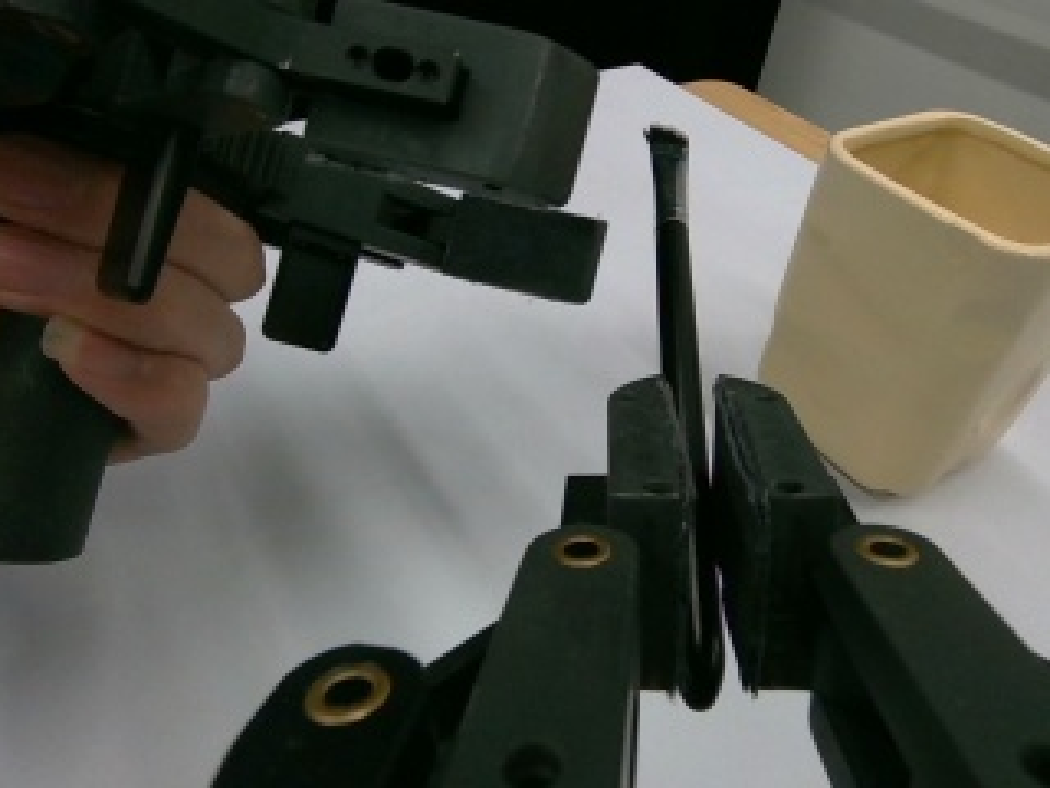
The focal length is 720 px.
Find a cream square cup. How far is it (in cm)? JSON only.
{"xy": [953, 297], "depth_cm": 20.1}
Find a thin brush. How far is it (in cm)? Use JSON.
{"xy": [674, 247], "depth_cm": 14.2}
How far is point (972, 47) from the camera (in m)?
1.31
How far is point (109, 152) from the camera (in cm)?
13.2
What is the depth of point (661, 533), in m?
0.07
